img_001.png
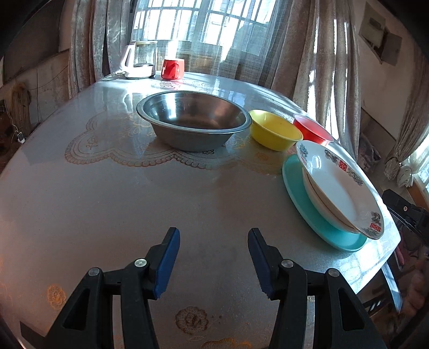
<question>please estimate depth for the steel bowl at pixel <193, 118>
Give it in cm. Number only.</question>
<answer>28.7</answer>
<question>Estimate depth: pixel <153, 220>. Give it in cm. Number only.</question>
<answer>15.1</answer>
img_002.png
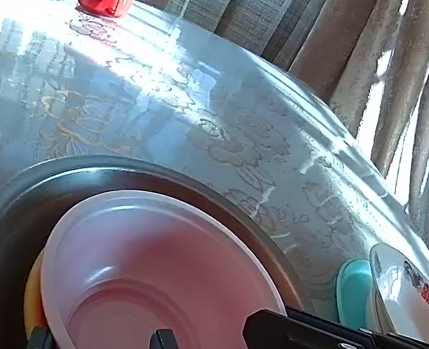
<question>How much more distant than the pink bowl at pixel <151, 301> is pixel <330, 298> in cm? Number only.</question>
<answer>13.0</answer>
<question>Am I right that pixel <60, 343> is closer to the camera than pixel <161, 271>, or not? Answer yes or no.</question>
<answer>Yes.</answer>
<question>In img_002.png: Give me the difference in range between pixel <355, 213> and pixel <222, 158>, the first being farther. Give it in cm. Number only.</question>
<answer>11.7</answer>
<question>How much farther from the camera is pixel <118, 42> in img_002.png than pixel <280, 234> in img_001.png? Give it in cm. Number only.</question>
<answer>35.4</answer>
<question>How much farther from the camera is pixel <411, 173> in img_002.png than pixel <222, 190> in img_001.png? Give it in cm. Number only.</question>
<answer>113.0</answer>
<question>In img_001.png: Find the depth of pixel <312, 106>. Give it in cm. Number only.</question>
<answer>82.0</answer>
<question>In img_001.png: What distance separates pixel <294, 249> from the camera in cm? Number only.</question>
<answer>15.7</answer>
